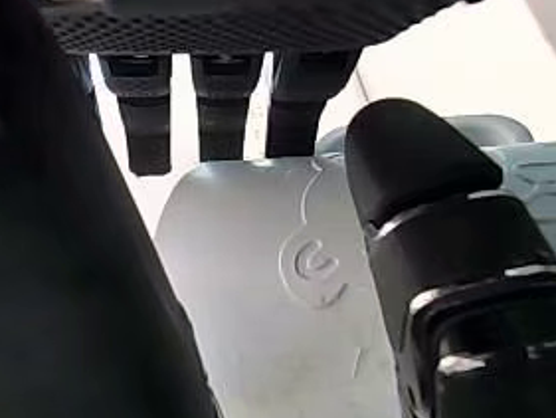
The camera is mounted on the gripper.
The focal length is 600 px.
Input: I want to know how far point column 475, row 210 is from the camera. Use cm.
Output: About 8.3 cm from the camera.
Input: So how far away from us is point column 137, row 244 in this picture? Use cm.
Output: It's roughly 6.3 cm from the lens.
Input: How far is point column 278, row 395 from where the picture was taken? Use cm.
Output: Point column 278, row 395 sits about 12.0 cm away.
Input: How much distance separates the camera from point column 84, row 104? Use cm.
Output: The depth is 5.9 cm.
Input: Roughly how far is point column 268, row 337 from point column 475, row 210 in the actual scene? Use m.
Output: It comes to 0.052 m.
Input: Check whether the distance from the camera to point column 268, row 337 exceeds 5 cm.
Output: Yes.
